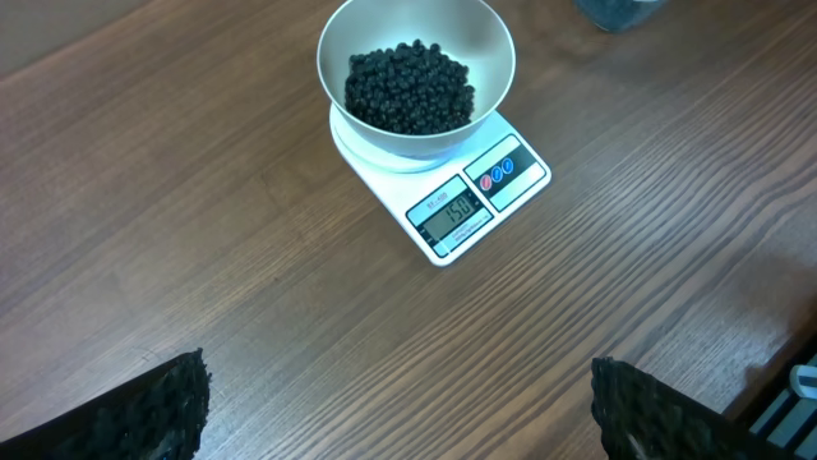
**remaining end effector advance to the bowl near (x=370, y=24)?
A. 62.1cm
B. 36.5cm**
B

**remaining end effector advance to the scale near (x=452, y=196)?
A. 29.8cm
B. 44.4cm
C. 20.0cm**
A

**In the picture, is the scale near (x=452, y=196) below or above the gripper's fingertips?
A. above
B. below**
A

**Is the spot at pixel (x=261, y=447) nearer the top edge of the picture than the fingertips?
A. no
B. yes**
A

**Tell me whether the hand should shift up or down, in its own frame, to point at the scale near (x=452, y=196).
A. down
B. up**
A

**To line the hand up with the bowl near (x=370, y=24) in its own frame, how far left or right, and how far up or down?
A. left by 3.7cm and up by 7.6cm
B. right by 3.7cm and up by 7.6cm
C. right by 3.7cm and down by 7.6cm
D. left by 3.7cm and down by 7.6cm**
A

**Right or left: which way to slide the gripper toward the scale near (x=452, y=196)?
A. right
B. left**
A

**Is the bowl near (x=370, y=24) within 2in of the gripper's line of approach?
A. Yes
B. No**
B

